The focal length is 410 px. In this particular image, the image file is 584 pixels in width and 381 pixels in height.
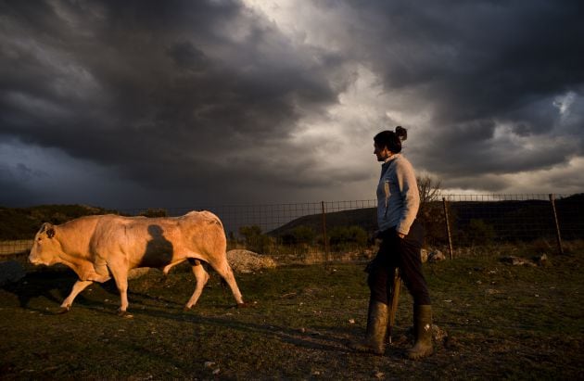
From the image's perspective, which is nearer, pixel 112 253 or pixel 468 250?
pixel 112 253

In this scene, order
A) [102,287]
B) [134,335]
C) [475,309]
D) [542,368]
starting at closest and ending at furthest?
1. [542,368]
2. [134,335]
3. [475,309]
4. [102,287]

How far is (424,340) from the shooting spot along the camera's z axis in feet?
13.5

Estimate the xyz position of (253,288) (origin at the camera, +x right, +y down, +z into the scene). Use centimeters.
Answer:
(-97, 248, 1040)

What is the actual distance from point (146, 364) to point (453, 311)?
495cm

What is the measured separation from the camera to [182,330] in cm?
574

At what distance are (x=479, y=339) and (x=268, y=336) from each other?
2503 mm

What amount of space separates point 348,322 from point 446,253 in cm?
1439

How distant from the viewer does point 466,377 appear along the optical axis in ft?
11.5

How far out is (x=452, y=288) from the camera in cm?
1002

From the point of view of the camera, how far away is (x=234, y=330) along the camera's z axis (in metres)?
5.59

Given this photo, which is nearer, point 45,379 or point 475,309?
point 45,379

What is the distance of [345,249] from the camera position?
24.3 m

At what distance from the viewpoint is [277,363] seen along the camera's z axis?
4.07 meters

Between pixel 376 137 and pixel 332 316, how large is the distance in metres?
3.34

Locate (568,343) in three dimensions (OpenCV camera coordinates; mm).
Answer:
(2960, 1636, 4406)

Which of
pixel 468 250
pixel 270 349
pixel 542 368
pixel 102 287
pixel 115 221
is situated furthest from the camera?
pixel 468 250

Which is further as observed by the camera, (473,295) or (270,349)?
(473,295)

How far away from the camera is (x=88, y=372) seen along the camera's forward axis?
391 cm

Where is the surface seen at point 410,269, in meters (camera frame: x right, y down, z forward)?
(1.18, 0.79, 4.12)

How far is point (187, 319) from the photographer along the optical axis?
6.73 m

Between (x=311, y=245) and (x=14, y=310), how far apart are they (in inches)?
696

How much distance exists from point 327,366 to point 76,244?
679 centimetres
